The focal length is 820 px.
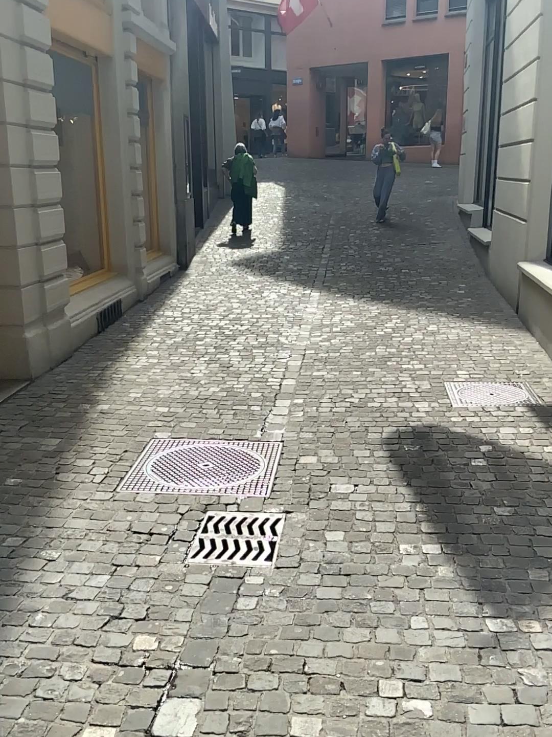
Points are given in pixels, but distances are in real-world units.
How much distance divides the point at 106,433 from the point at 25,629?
6.62 ft

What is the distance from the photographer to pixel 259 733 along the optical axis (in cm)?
233

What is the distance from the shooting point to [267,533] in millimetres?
3707

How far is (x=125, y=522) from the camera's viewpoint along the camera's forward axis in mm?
3818

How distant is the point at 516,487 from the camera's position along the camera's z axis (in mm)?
4143

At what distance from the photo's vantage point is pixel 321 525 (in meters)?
3.77

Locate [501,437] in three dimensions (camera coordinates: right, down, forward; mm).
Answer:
(1353, 416, 4880)

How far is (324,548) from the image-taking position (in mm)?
3534

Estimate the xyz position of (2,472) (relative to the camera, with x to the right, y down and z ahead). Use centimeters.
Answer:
(-146, 56, 437)

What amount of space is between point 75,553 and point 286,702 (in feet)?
4.57

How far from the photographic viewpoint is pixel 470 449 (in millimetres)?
4709

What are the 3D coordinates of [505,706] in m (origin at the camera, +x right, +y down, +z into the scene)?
(0.69, 1.02, 2.43)

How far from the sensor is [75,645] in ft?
9.17

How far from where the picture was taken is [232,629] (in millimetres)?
2900
